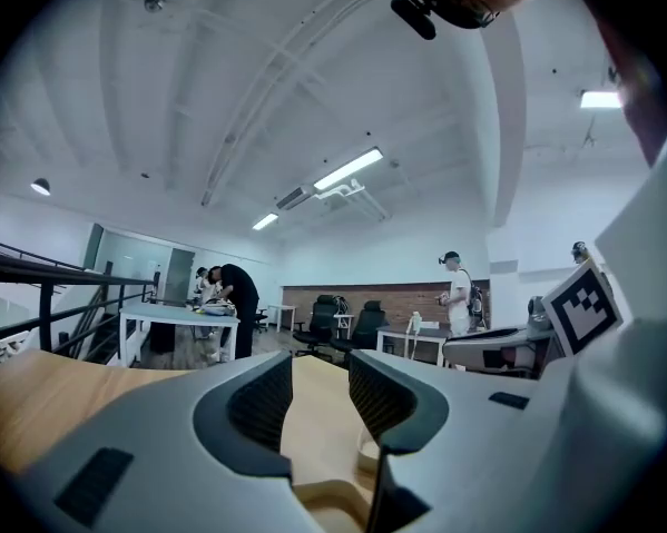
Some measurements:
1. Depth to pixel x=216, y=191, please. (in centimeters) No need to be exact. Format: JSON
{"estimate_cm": 314}
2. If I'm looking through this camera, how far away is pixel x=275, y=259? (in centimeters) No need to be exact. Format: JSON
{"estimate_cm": 548}
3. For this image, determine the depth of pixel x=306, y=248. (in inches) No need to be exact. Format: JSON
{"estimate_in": 187}
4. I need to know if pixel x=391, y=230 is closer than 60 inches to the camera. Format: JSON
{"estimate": false}
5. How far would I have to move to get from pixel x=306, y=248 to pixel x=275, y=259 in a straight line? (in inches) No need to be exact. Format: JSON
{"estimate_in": 56}
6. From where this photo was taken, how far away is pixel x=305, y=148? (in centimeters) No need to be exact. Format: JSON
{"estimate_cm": 233}
